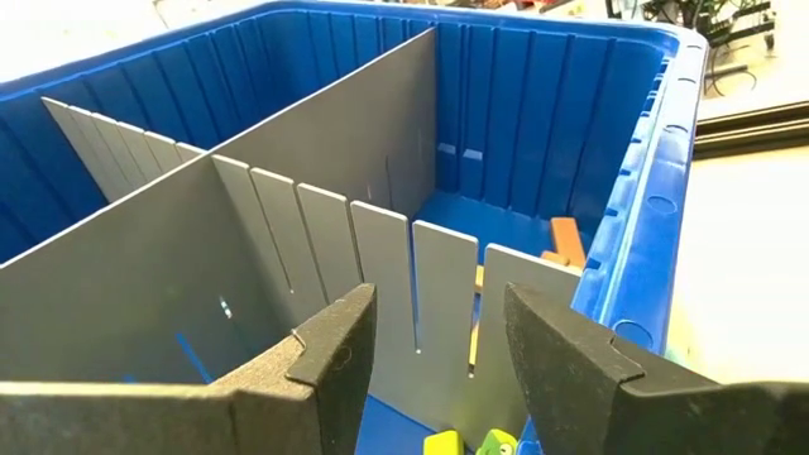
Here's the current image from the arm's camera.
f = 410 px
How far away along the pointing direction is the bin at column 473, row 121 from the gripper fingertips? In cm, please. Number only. 26.6
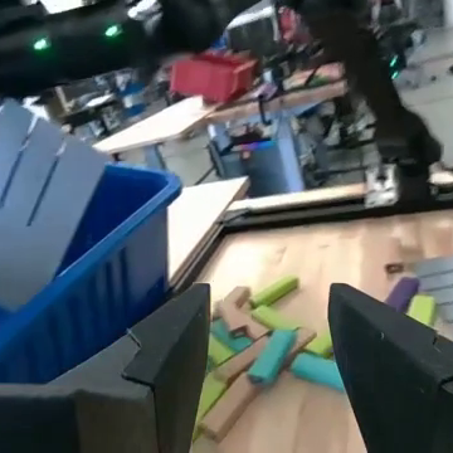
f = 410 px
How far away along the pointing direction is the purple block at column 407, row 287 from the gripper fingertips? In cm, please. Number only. 34.5
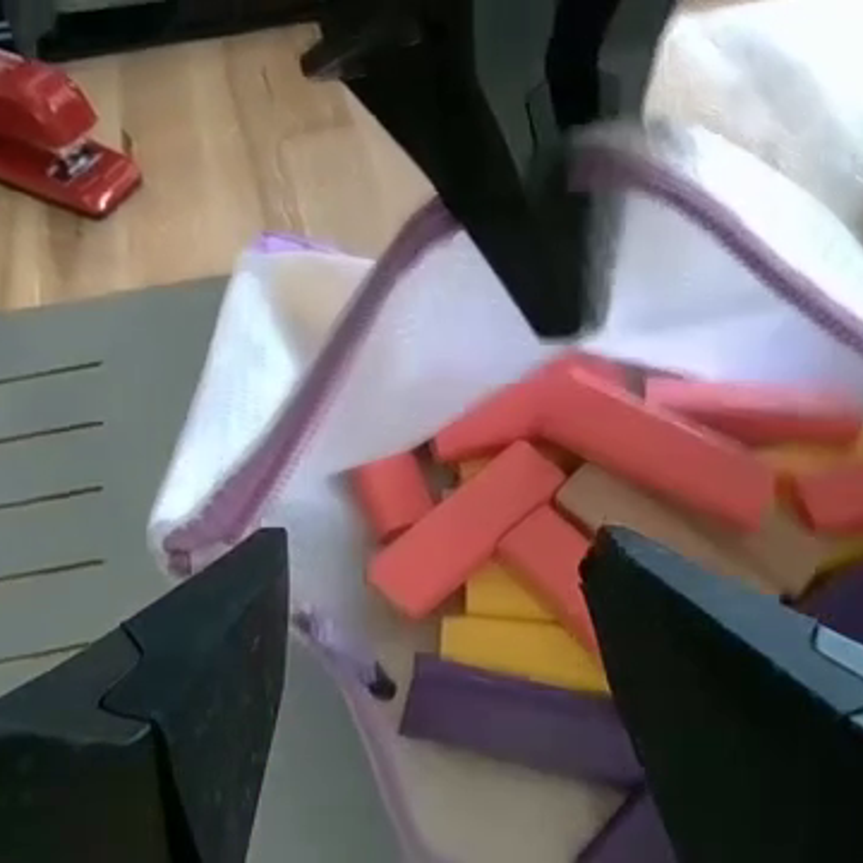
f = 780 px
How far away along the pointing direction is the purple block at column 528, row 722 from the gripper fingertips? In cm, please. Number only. 9.8
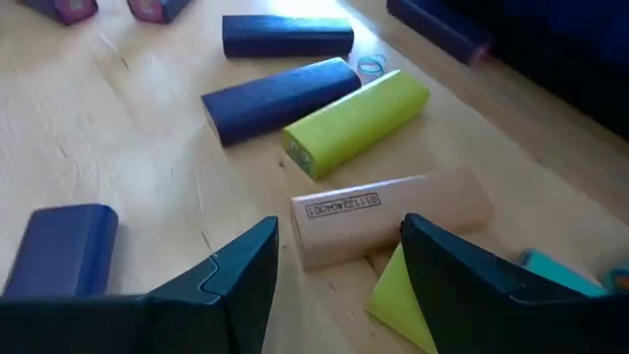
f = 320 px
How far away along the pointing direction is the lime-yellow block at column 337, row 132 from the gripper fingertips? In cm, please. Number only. 3.9
